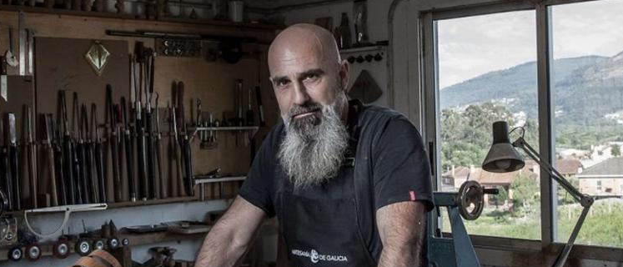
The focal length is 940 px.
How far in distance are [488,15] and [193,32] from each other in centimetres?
219

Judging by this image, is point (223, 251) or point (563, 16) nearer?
point (223, 251)

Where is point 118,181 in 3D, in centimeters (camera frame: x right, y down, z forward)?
(-135, 34, 654)

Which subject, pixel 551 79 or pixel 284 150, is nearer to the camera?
pixel 284 150

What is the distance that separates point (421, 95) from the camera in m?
6.69

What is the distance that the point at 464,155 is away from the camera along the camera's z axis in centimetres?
661

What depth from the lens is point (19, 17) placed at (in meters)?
6.08

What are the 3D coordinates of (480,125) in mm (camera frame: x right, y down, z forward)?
(1169, -54, 6562)

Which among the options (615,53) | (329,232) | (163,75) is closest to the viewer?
(329,232)

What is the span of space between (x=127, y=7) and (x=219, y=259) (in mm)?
4277

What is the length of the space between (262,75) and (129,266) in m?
2.04

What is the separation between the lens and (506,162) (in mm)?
5026

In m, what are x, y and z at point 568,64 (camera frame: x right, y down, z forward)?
(1.62, -0.43, 6.02)

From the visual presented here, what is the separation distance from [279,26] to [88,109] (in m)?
1.84

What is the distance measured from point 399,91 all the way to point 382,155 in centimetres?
412

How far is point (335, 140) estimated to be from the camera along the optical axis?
2.83 meters

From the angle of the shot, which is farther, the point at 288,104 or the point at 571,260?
the point at 571,260

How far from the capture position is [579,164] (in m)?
5.97

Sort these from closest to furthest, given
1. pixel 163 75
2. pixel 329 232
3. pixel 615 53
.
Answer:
pixel 329 232 < pixel 615 53 < pixel 163 75

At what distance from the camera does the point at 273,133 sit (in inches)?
121

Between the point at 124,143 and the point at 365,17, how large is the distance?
1.99 meters

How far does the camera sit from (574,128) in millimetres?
6001

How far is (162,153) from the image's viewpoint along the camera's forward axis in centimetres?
688
